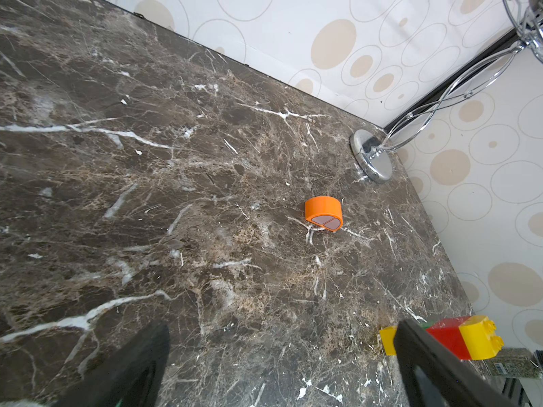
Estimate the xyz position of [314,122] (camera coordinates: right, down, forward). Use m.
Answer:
(0.096, -0.169, 0.505)

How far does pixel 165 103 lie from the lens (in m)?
0.299

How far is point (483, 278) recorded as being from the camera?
2.027 feet

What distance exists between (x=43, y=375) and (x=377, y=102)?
83.0 centimetres

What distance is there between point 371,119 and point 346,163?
0.348 m

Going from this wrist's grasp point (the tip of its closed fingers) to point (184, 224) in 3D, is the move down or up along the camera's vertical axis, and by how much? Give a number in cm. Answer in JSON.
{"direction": "up", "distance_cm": 3.0}

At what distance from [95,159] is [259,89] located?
0.999ft

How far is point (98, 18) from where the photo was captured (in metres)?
0.295

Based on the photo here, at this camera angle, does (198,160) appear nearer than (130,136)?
No

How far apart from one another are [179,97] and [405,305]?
1.628 feet

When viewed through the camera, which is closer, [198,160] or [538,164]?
[198,160]

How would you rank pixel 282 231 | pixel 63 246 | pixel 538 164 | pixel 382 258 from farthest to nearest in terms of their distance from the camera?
pixel 538 164, pixel 382 258, pixel 282 231, pixel 63 246

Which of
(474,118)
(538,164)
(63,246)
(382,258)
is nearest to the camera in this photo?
(63,246)

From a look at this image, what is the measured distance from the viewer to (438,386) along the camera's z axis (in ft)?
0.228

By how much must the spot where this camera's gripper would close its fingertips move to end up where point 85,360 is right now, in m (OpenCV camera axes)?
(-0.136, 0.054, 0.071)

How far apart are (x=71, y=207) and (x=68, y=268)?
49 mm

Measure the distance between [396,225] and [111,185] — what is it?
542 millimetres

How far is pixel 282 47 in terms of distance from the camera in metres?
0.473

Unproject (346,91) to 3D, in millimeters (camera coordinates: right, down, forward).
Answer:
(210, -291, 626)

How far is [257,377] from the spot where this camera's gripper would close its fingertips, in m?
0.170

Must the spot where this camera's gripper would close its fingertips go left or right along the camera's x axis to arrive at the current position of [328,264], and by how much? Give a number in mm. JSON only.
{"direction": "right", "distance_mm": 84}

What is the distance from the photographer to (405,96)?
70.4cm

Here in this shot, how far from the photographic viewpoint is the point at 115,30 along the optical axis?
30.2cm

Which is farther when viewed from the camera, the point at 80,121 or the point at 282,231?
the point at 282,231

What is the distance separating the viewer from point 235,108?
1.217 feet

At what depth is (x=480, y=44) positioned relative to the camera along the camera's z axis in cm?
59.0

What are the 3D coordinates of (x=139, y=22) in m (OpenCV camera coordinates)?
(-0.187, -0.241, 0.331)
